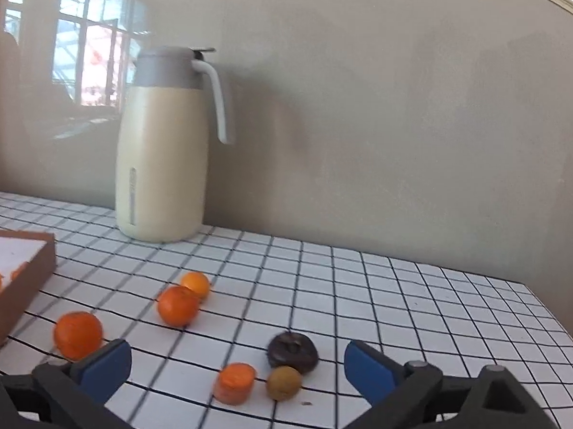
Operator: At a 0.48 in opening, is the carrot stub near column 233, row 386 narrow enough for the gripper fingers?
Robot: nope
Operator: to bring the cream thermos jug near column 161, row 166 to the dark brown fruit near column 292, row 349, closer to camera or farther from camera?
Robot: closer
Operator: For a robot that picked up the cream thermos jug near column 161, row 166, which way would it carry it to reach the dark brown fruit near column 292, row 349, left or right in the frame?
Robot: right
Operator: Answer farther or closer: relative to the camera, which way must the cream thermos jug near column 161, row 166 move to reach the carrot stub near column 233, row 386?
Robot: closer
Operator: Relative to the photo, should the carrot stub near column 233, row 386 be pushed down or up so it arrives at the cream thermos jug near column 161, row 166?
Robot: up
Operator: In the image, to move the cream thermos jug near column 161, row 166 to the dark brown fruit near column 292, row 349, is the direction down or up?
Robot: down
